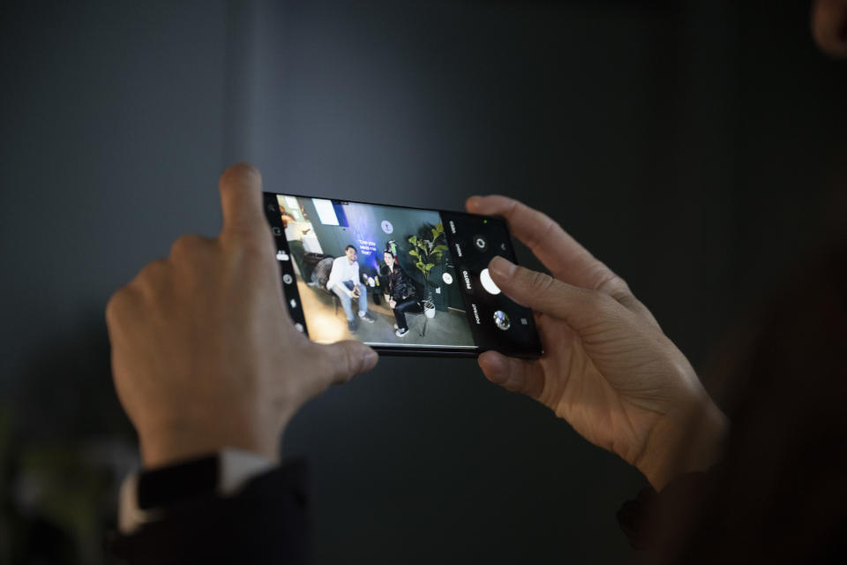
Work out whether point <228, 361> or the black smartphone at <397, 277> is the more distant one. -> The black smartphone at <397, 277>
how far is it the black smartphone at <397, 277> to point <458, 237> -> 0.056 meters
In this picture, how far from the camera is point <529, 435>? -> 0.755 meters
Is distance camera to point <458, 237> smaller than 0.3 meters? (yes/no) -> No
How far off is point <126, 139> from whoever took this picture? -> 0.599 meters
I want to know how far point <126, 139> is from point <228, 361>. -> 0.314 meters
